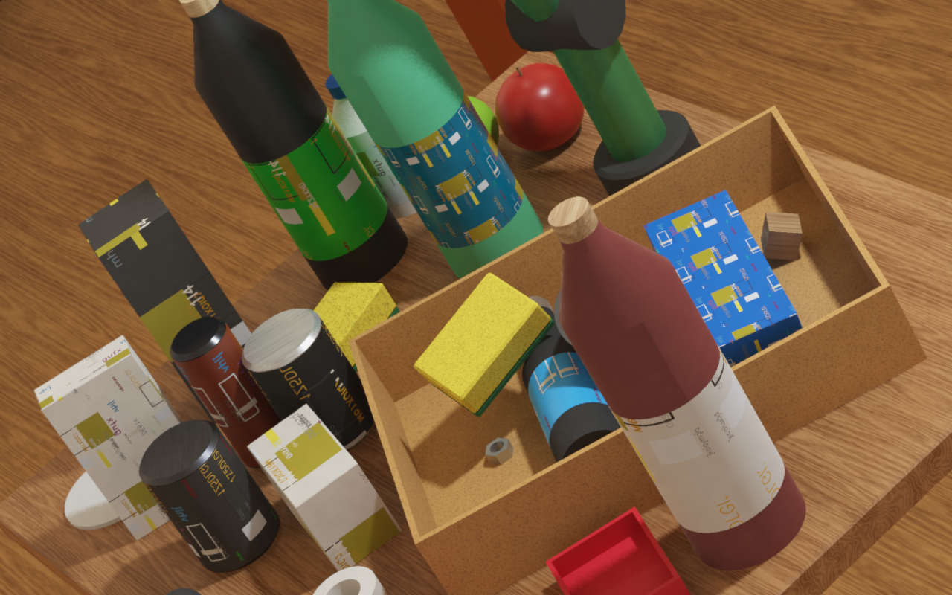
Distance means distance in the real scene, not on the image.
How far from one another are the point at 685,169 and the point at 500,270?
0.172m

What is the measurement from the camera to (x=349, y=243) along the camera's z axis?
2.736 m

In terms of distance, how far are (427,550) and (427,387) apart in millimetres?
300

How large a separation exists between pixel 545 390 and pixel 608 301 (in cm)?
31.0

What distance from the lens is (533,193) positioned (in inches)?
108.31

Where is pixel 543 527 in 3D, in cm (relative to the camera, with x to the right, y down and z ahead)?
(5.0, 17.2, 232.7)

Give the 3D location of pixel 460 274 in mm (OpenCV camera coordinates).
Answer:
(-14, -20, 2693)

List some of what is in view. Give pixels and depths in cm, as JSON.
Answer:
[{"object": "can", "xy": [308, 374], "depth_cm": 253.2}, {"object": "bottle", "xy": [674, 393], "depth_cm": 214.3}]

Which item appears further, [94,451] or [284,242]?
[284,242]

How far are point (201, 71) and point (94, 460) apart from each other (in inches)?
13.66

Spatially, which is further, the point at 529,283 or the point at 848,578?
the point at 848,578

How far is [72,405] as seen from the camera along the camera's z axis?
2.548 m

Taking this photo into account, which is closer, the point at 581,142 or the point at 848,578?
the point at 581,142

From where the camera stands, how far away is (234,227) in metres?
4.633

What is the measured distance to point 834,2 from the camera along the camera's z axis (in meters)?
4.332

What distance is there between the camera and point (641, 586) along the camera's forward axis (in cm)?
227.0

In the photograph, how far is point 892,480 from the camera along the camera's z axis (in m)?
2.234

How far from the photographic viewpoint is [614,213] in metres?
2.549
